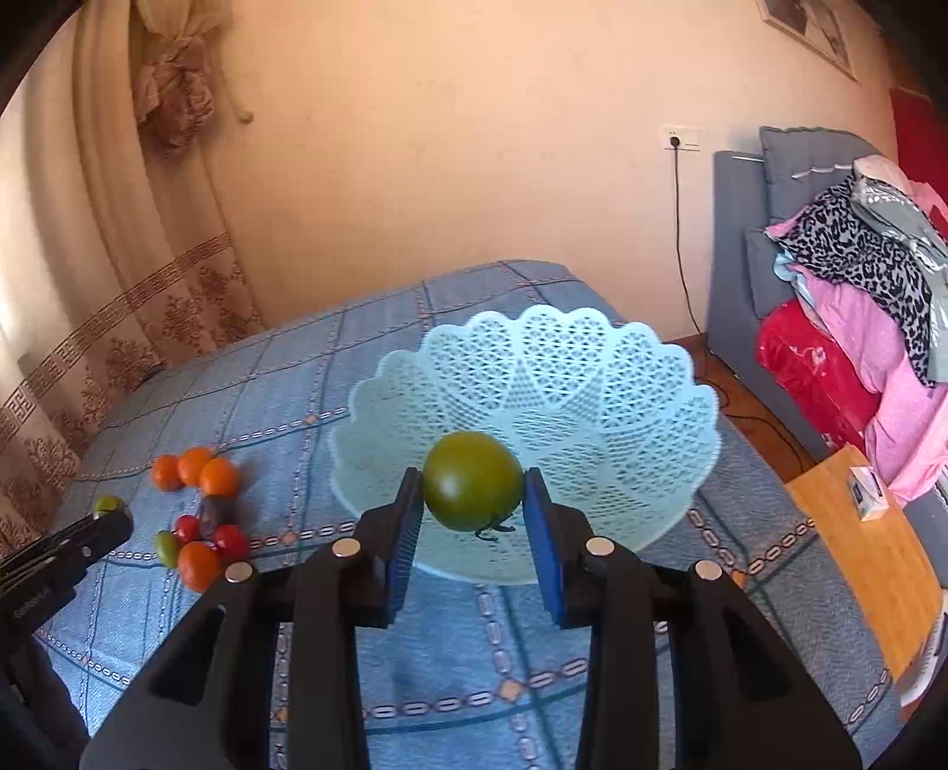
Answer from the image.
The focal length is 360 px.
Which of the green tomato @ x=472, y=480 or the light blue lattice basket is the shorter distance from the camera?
The green tomato, I think.
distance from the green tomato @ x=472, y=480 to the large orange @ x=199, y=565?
8.4 inches
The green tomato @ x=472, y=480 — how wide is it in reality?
Something like 1.2 inches.
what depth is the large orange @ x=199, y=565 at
Approximately 6.8 inches.
